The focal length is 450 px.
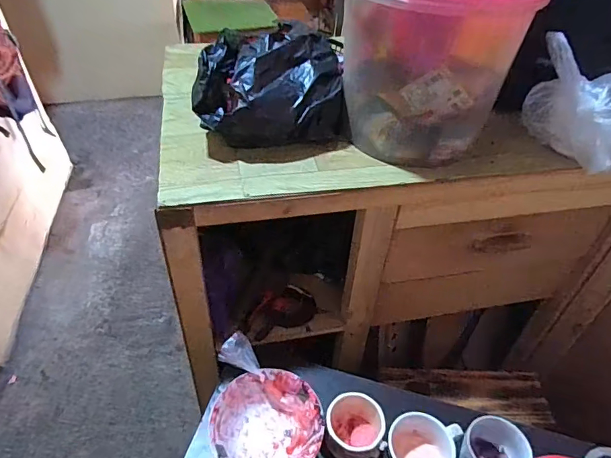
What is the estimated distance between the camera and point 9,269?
5.509 ft

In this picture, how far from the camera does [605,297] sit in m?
0.879

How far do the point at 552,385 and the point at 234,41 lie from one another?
3.246ft

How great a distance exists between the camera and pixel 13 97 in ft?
4.657

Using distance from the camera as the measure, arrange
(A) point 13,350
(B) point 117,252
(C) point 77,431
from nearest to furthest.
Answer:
(C) point 77,431, (A) point 13,350, (B) point 117,252

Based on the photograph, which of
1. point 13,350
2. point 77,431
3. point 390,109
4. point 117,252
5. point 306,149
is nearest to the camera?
point 390,109

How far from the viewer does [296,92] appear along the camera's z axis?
63.9 centimetres

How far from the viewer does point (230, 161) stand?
2.209ft

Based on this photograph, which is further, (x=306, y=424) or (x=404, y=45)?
(x=306, y=424)

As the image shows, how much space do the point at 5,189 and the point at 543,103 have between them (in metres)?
1.808

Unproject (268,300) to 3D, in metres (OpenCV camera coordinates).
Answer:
(-0.070, 0.134, 0.850)

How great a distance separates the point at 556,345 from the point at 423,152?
65.0 cm

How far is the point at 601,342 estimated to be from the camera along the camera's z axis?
2.999 ft

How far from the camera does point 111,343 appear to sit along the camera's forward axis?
163.1 centimetres

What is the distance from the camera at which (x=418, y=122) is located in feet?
2.007

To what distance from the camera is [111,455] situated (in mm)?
1357

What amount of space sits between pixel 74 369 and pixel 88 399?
13.6 centimetres

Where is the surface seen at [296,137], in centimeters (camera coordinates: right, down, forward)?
(-1.3, -13.5, 66.0)

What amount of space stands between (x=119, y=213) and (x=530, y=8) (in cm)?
201.6

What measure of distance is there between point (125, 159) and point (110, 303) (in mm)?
1166

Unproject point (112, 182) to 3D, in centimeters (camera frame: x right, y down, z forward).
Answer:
(-101.5, -24.7, 236.0)

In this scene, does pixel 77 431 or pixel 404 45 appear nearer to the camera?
pixel 404 45
